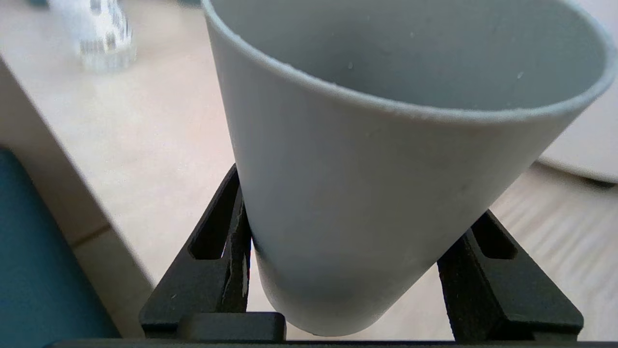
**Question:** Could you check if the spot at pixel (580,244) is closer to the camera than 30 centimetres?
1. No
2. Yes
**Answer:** 2

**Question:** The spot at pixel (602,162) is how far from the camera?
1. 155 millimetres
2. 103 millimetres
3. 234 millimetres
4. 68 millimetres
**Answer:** 3

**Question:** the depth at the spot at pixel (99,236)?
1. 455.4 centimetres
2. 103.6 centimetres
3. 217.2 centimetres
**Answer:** 2

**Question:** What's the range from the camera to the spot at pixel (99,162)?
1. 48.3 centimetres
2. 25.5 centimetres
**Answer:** 2

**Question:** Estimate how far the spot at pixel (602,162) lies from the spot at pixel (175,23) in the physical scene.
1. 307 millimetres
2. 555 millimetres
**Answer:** 2

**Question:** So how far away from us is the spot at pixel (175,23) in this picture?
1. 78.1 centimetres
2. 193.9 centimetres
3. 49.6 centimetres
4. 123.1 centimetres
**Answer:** 3

